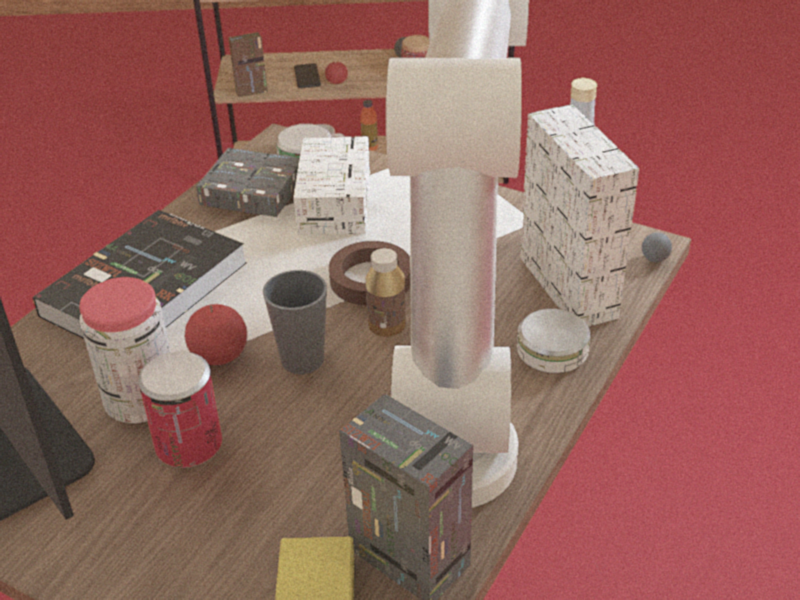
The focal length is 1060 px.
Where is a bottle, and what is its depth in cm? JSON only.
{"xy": [385, 295], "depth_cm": 127.1}
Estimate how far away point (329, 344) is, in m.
1.30
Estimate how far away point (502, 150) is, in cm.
93.1
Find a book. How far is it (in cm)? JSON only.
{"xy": [154, 259], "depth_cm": 139.3}
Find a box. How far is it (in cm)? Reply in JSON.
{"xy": [408, 496], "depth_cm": 92.9}
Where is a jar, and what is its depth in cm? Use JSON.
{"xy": [122, 341], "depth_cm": 112.3}
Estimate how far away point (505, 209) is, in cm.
152.0
